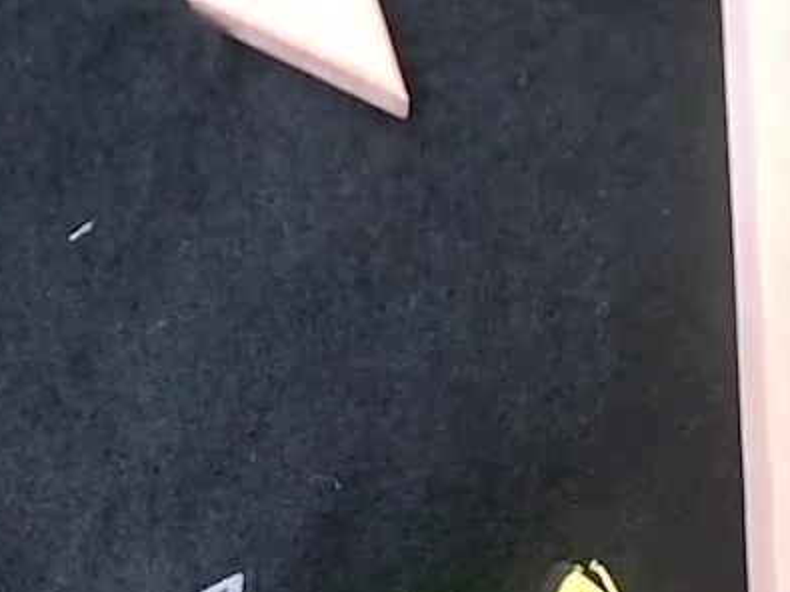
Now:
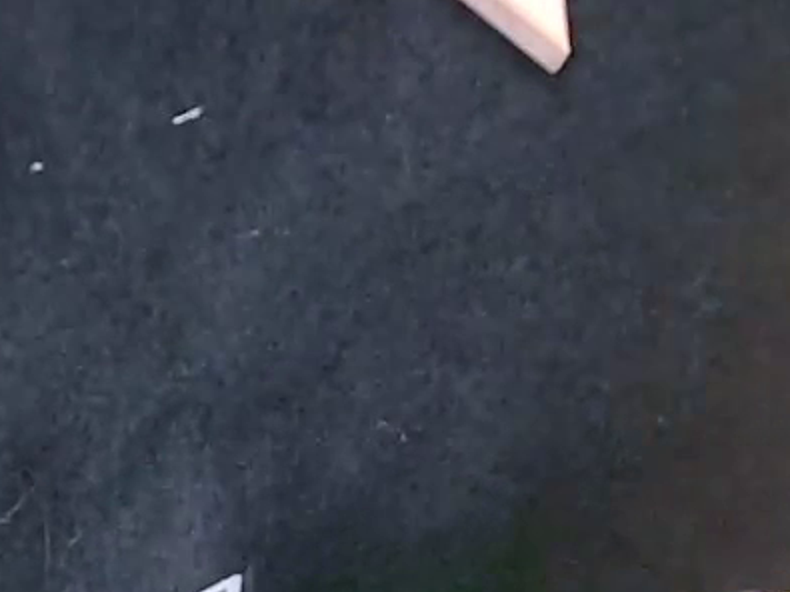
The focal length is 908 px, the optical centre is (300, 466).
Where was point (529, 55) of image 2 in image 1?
[378, 107]
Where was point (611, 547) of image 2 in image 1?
[561, 550]
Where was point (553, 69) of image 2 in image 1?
[402, 115]
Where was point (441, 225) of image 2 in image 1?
[331, 280]
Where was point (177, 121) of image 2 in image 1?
[72, 237]
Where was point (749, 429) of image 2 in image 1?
[671, 411]
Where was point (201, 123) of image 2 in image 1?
[94, 234]
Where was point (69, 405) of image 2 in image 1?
[23, 515]
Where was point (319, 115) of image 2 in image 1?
[198, 205]
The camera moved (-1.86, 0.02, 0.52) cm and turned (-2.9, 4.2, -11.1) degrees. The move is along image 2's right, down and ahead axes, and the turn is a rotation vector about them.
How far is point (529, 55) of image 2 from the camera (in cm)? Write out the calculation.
In image 1: (378, 107)
Lens distortion: small
Without the rotation = (378, 107) rotated by (2.9, -4.2, 11.1) degrees = (386, 71)
Parallax in x = 386 - 529 = -143 px
Pixels from centre = 386 - 300 = 86 px
Depth = (focal length * move right - pixels from centre * move ahead) / parallax = (908 * (-1.86) - 86 * 0.52) / (-143) = (-1688.88 - 44.72) / (-143) = -1733.6 / (-143) = 12.1 cm
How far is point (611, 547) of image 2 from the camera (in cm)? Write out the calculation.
In image 1: (561, 550)
Lens distortion: small
Without the rotation = (561, 550) rotated by (2.9, -4.2, 11.1) degrees = (474, 544)
Parallax in x = 474 - 611 = -137 px
Pixels from centre = 474 - 300 = 174 px
Depth = (focal length * move right - pixels from centre * move ahead) / parallax = (908 * (-1.86) - 174 * 0.52) / (-137) = (-1688.88 - 90.48) / (-137) = -1779.36 / (-137) = 13.0 cm
